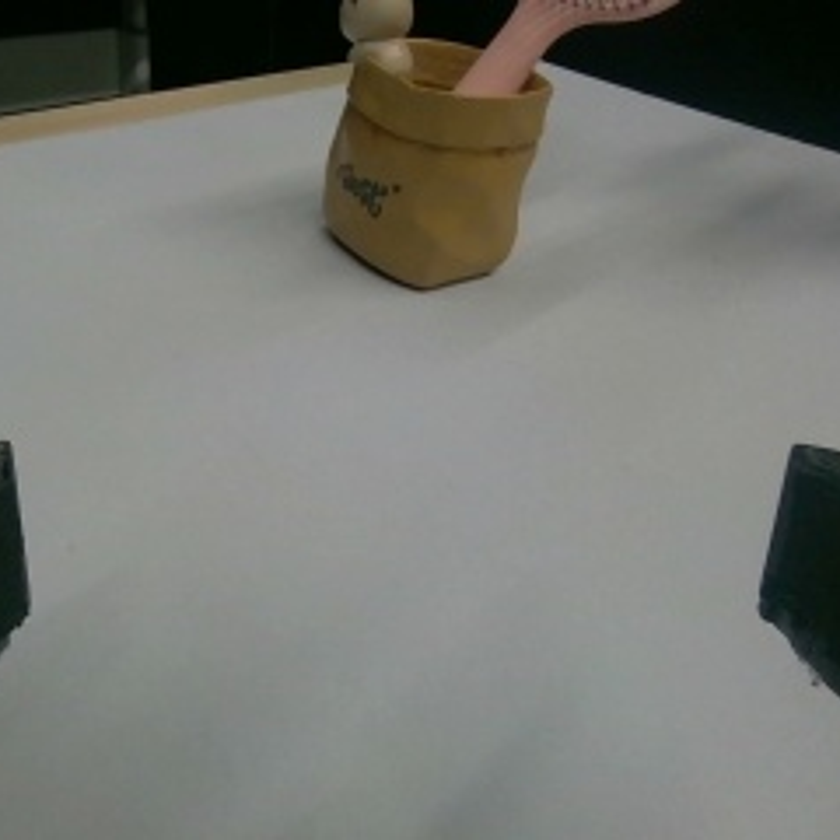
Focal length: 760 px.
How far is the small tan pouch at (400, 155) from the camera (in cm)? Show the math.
True span ≈ 7.5 cm
Endpoints: (335, 139), (519, 185)
Apparent span = √((519 - 335)² + (185 - 139)²) = 190 px
Depth = focal length · true span / apparent span = 760 · 7.5 / 190 = 30.0 cm
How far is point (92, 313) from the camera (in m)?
0.271
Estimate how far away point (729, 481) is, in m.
0.238
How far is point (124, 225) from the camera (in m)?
0.326
